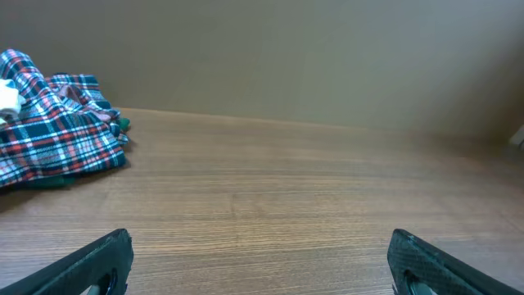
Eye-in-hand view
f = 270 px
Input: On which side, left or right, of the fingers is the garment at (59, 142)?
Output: left
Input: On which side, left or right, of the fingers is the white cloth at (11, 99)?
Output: left
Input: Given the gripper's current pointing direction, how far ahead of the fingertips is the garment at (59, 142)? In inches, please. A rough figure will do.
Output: around 9in
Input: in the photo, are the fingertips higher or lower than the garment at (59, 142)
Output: lower
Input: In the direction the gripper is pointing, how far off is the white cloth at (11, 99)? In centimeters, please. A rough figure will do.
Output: around 23cm
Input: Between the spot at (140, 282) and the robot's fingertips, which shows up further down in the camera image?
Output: the spot at (140, 282)
